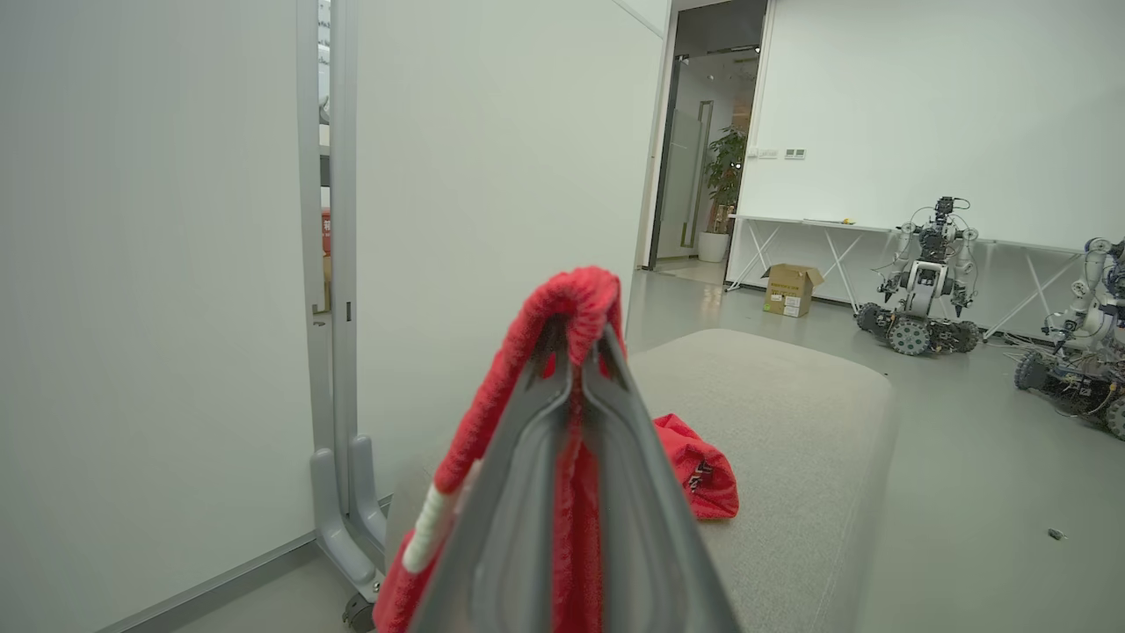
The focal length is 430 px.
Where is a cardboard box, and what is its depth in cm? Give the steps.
Location: (791, 288)
Edges: (767, 286), (812, 293)
Apparent span = √((812 − 767)² + (293 − 286)²) = 46 px
Real span ≈ 32.6 cm
Distance from the camera = focal length × real span / apparent span = 430 × 32.6 / 46 = 304.7 cm
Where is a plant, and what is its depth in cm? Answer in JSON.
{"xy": [723, 176], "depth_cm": 489.6}
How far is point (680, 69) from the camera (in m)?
4.406
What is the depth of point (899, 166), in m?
3.141
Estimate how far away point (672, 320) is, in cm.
294.9
